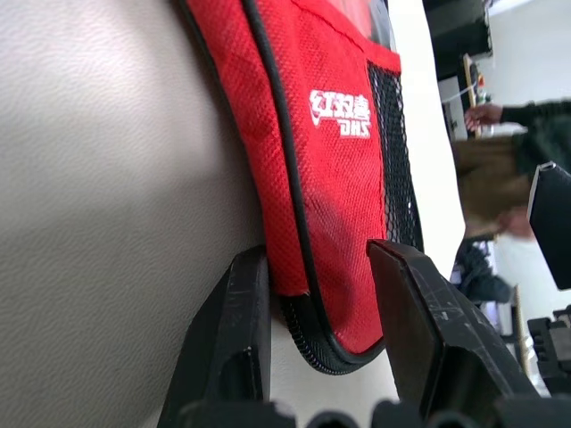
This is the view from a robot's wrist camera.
The camera depth at point (312, 32) is 11 cm.
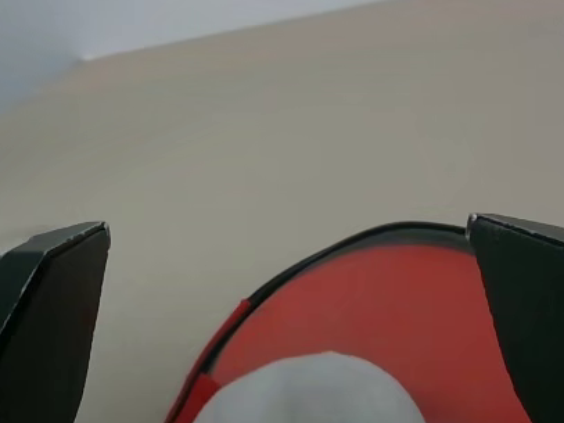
The camera depth at point (535, 272) is 9 cm.
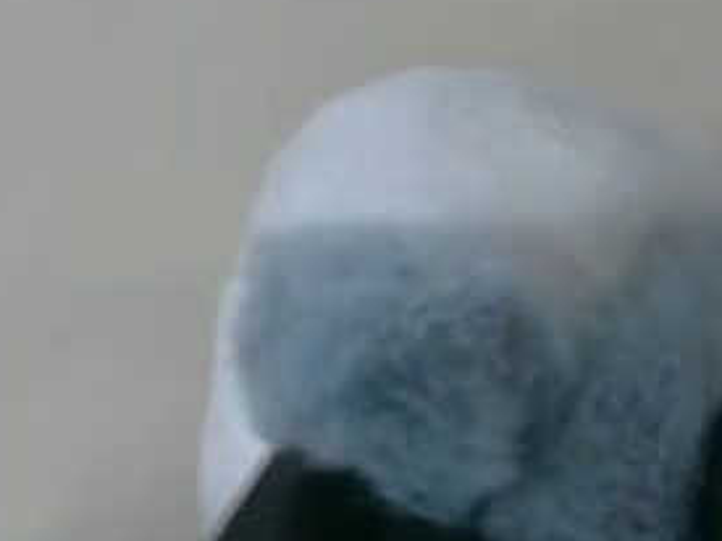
The camera depth at point (300, 458) is 8 cm.
